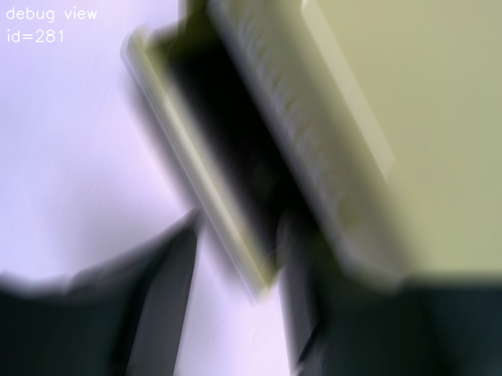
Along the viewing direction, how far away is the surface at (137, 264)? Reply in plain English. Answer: The surface at (137, 264) sits about 3.5 inches away.
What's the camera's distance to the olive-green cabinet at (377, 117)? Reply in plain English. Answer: About 5.7 inches from the camera.
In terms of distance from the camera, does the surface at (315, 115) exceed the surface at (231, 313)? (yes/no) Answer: No
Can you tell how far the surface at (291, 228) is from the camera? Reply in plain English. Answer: 5.1 inches, roughly.
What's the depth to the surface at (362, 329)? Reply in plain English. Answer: Looks like 2.0 inches.
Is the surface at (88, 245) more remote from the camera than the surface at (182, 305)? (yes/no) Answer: Yes
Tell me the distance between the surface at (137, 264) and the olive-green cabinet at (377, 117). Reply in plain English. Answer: approx 4.8 inches
